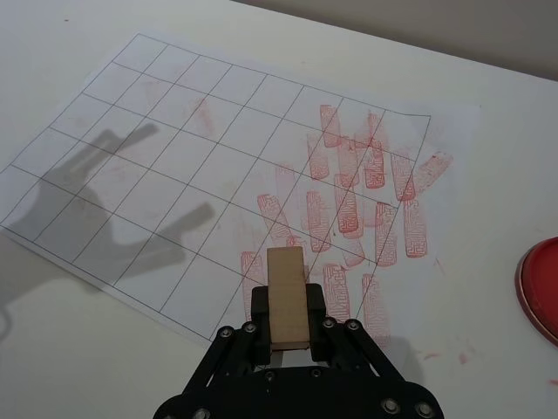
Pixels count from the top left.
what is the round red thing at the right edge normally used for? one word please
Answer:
inking
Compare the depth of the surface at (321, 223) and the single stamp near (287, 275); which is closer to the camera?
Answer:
single stamp near (287, 275)
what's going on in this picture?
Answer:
a black robot gripper is holding a wooden block over a sheet of grid paper that has lots of red stamp marks on it.
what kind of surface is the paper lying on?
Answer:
a plain white tabletop
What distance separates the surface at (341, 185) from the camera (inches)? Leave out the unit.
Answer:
8.7
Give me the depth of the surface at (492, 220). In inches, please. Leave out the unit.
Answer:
8.0
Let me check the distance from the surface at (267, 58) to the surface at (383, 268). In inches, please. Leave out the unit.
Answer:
6.8
